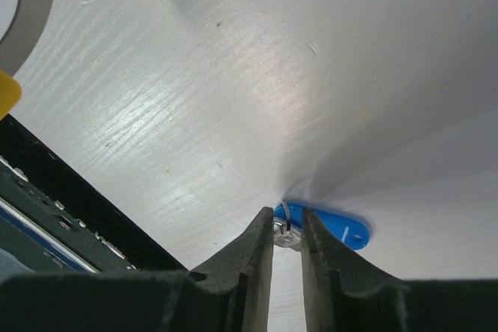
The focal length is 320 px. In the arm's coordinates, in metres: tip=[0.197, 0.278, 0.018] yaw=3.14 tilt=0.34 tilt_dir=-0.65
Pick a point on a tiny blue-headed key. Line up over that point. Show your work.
Tiny blue-headed key: at (346, 227)
Where the gripper would land: (290, 201)
Gap right in the picture ≈ 0.028 m
Gap up in the picture ≈ -0.009 m
Picture right, in the arm's axes = (cos(yaw), sin(yaw)) = (cos(3.14), sin(3.14)) = (-1.000, 0.002)
Picture up, in the arm's axes = (-sin(yaw), cos(yaw)) = (-0.002, -1.000)
Move = gap right × picture right + gap up × picture up = 0.028 × (-1.000, 0.002) + (-0.009) × (-0.002, -1.000) = (-0.028, 0.009) m
Goal = tip + move = (0.197, 0.278) + (-0.028, 0.009) = (0.169, 0.287) m
Distance to move = √((-0.028)² + 0.009²) = 0.029 m
Lined up before moving (within 0.02 m)? 0.029 ≥ 0.02, so no
